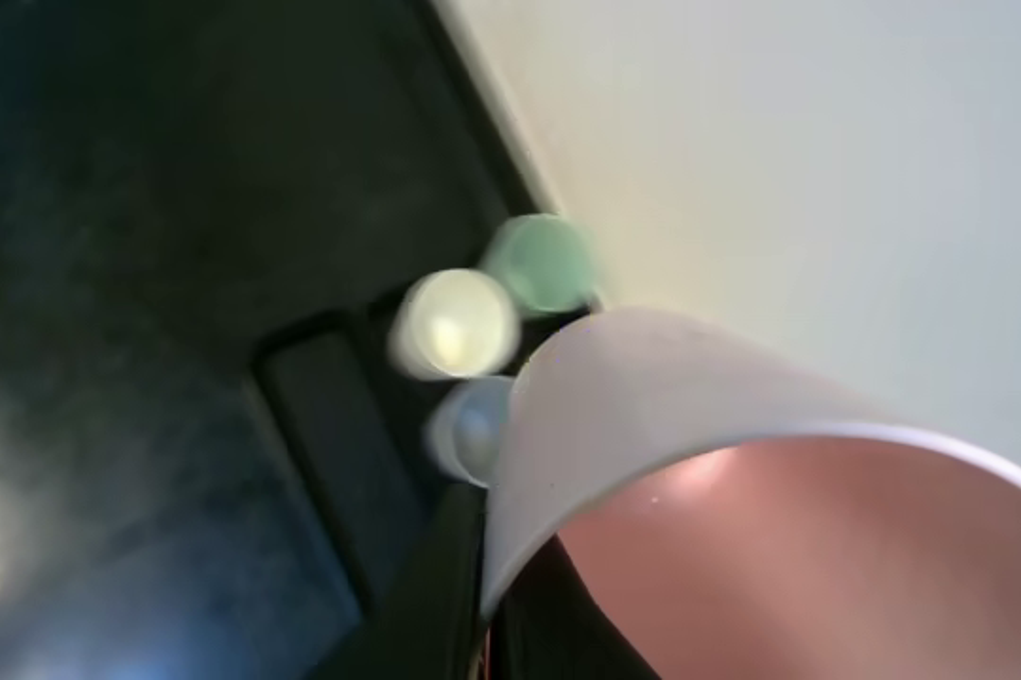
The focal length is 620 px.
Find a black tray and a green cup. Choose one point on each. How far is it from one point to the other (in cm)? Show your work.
Black tray: at (318, 435), depth ≈ 43.7 cm
Green cup: at (539, 263), depth ≈ 44.5 cm
Offset in the image plane ≈ 20.1 cm
Depth offset = 44.5 - 43.7 = 0.8 cm
Total distance = sqrt(offset in the image plane^2 + depth offset^2) = sqrt(20.1^2 + 0.8^2) = 20.1 cm
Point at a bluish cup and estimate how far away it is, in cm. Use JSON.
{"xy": [473, 425], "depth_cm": 39.0}
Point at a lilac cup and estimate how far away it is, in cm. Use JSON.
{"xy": [772, 510], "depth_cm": 12.1}
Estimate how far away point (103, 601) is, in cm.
37.2
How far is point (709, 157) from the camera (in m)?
0.375
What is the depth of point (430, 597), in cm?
7.0
